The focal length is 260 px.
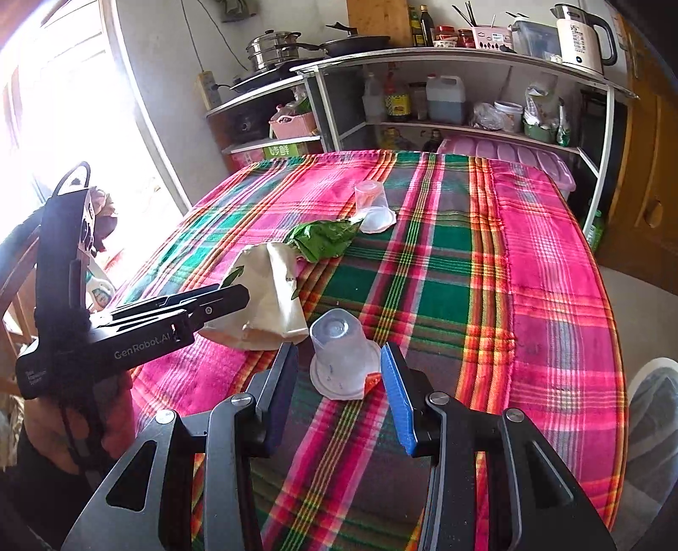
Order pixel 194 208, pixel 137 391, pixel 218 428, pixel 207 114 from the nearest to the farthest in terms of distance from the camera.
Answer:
1. pixel 218 428
2. pixel 137 391
3. pixel 194 208
4. pixel 207 114

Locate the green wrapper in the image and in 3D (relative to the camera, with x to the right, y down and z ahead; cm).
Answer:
[322,237], at (-1.2, -4.0, 21.7)

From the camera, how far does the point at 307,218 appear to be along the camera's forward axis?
29.0cm

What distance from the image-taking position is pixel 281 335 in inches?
6.71

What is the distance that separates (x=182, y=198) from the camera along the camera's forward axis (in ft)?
3.881

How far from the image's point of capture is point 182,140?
994 mm

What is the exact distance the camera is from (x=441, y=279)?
0.188 m

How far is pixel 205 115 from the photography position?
100.9 centimetres

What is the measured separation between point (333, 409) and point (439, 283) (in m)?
0.117

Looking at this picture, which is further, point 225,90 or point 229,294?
point 225,90

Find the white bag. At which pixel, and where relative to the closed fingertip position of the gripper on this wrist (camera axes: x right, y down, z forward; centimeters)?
(271, 297), offset (-5.0, -2.8, 6.2)

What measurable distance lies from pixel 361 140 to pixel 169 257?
1051 mm

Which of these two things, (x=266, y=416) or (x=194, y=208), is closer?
(x=266, y=416)

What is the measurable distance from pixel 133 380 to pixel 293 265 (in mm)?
192

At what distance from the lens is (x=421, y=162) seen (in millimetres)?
338

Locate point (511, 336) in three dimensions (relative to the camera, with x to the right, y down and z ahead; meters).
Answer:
(0.113, 0.033, 0.140)

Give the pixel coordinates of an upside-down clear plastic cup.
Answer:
(339, 352)

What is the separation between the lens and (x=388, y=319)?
17.6 cm

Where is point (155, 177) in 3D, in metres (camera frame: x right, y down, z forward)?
(-0.973, -0.576, 1.061)

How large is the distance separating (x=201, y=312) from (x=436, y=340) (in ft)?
0.490
